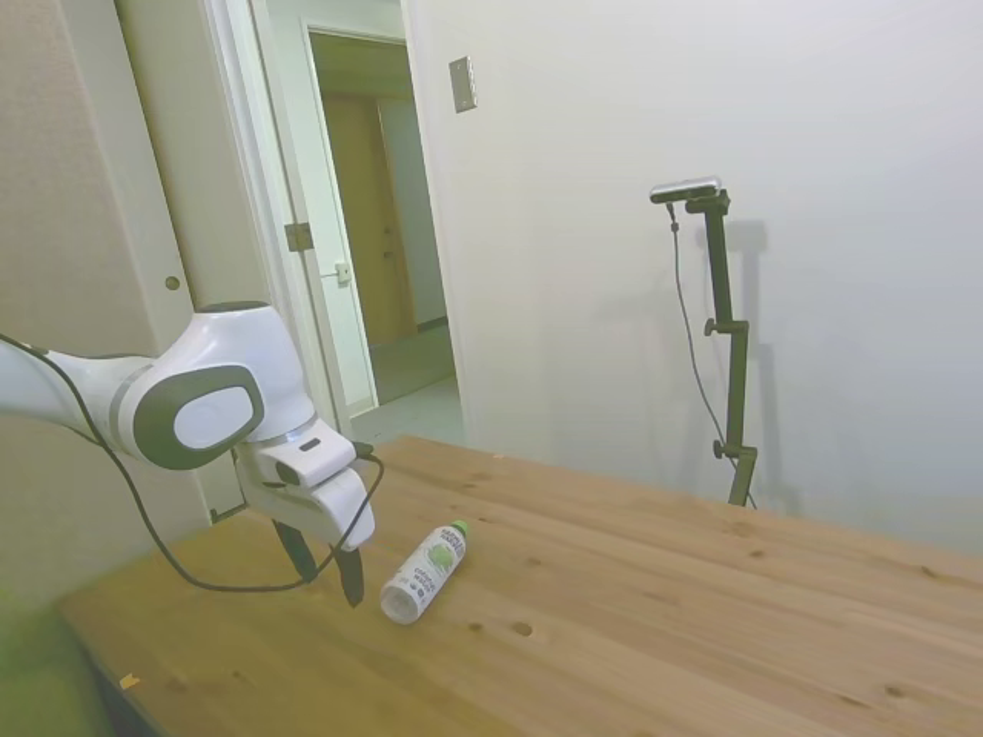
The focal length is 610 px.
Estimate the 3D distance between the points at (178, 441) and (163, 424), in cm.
1.9
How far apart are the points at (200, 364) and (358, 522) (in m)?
0.213
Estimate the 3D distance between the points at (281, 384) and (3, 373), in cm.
22.0
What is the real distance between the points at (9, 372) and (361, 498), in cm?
31.9
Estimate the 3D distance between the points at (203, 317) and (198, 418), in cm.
10.3
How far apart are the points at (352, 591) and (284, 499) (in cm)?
12.7
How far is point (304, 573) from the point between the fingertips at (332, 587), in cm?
4.2
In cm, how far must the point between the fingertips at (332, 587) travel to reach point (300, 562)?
4.9
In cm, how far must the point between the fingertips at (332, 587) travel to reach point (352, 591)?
5.3
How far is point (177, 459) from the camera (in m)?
0.520
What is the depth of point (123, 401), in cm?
52.5
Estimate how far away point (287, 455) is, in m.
0.596
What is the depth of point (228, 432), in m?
0.542
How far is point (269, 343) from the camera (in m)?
0.585
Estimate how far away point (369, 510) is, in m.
0.620
